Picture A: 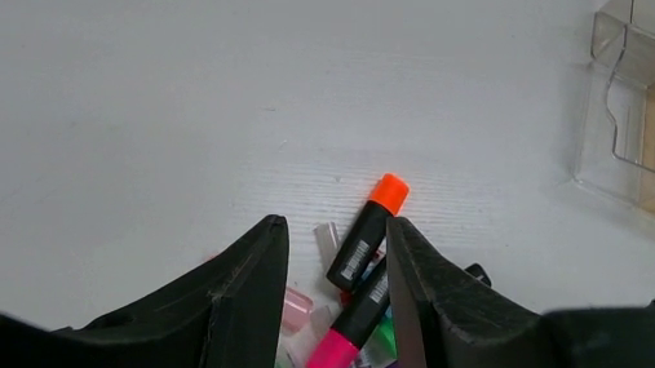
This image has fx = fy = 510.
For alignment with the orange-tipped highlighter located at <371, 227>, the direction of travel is right.
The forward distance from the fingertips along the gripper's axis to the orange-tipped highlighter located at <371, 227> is 132 millimeters.
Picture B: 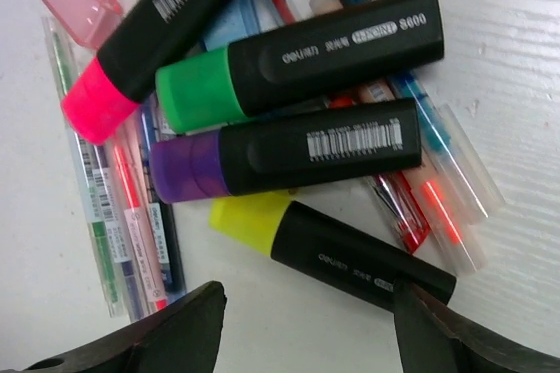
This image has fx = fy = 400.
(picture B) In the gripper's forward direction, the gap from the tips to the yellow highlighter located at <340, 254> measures 14 millimeters.
